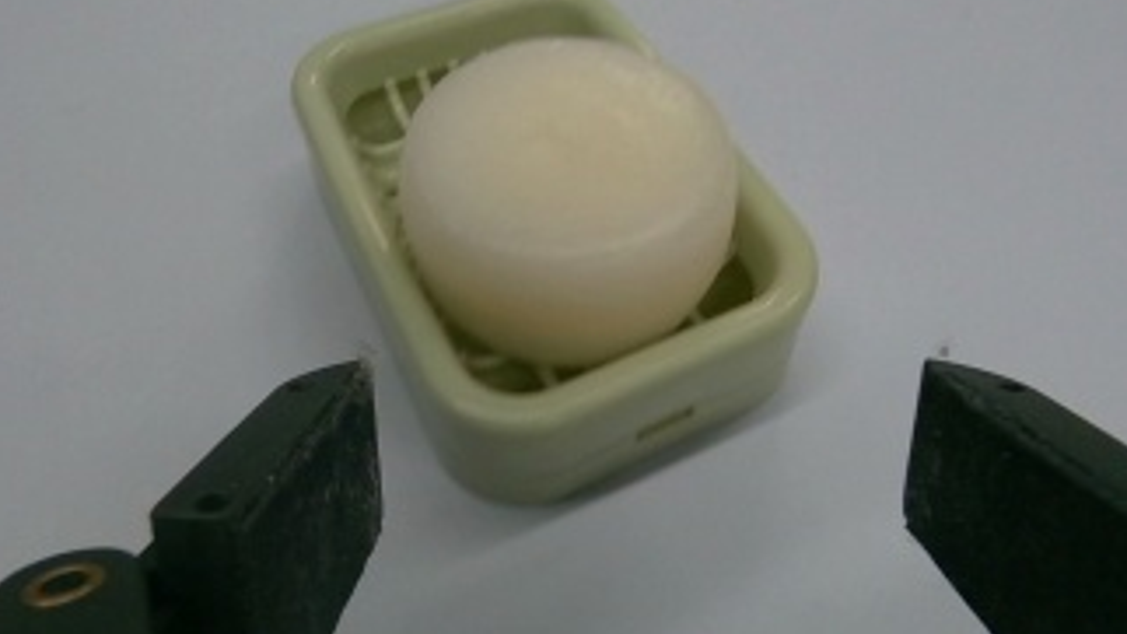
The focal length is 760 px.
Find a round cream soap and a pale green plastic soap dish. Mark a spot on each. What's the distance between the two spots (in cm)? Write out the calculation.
Round cream soap: pixel (572, 162), depth ≈ 14.1 cm
Pale green plastic soap dish: pixel (540, 429), depth ≈ 13.6 cm
Difference in the image plane ≈ 4.9 cm
Depth difference = 14.1 - 13.6 = 0.5 cm
Distance = √(difference in the image plane² + depth difference²) = √(4.9² + 0.5²) = 4.9 cm
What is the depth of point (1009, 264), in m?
0.194
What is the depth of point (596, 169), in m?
0.141
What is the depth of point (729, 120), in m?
0.220
